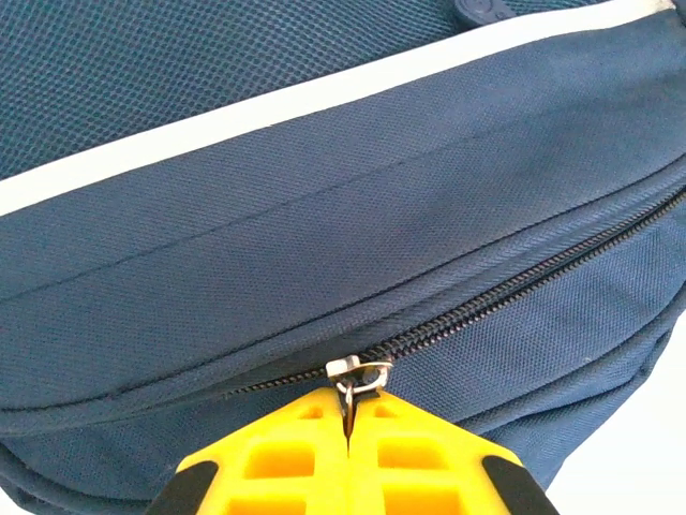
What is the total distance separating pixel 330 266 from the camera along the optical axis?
0.102 m

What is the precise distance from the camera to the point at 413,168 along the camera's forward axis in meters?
0.109

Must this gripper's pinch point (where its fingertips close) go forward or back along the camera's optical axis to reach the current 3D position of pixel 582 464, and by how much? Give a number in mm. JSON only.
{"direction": "forward", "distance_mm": 129}

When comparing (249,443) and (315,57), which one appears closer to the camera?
(249,443)

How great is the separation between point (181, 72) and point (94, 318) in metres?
0.061

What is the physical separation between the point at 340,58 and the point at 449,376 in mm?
89

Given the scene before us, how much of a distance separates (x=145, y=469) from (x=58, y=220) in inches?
2.73

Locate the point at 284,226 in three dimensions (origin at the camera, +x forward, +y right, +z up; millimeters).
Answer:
(99, -14, 7)

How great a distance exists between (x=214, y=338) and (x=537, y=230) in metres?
0.085

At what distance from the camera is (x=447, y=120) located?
0.113 m

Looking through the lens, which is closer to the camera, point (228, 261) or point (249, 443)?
point (249, 443)

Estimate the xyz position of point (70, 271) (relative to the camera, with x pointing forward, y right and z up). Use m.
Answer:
(0.090, -0.059, -0.003)

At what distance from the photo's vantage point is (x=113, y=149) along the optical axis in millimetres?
95

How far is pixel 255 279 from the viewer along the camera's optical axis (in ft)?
0.317

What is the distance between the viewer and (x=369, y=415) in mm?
78

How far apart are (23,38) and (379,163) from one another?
0.088 metres

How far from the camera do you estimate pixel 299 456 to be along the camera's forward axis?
0.234 ft

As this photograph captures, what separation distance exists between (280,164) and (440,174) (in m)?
0.041

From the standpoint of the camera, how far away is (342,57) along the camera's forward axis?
111 mm

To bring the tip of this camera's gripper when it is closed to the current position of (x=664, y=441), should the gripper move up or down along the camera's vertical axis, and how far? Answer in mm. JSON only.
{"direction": "down", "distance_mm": 67}

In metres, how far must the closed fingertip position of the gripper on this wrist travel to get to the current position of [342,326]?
0.020

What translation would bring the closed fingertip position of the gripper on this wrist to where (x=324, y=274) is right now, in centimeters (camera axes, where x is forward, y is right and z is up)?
(0.8, -0.6, 3.1)

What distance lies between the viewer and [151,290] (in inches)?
3.65

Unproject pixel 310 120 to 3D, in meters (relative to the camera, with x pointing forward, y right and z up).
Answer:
(0.105, -0.008, 0.034)
